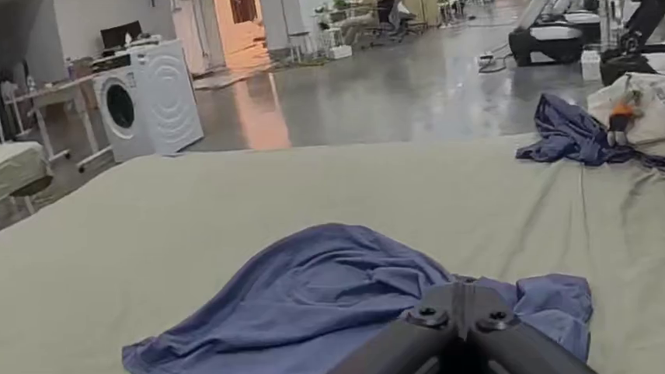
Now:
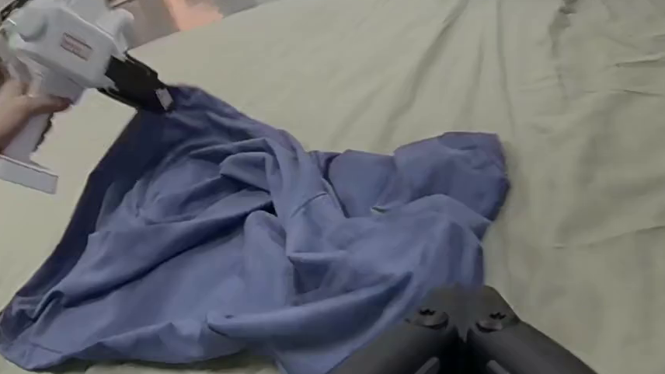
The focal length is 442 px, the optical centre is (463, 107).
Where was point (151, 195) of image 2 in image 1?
[300, 284]
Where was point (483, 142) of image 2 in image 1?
[577, 282]
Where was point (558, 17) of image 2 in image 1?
[628, 197]
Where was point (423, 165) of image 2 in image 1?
[541, 292]
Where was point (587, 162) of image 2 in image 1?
[644, 300]
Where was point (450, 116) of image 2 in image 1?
[552, 262]
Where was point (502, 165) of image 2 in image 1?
[589, 297]
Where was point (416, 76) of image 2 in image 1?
[522, 230]
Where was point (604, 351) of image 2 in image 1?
out of view
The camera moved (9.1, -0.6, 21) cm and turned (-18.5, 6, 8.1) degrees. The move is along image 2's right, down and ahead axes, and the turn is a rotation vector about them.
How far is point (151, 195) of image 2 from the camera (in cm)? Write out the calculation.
Match in image 1: (300, 284)
Lens distortion: too large to triangulate
Estimated depth ≈ 44.3 cm
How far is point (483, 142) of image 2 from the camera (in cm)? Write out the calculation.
Match in image 1: (577, 282)
Lens distortion: too large to triangulate
Estimated depth ≈ 39.0 cm
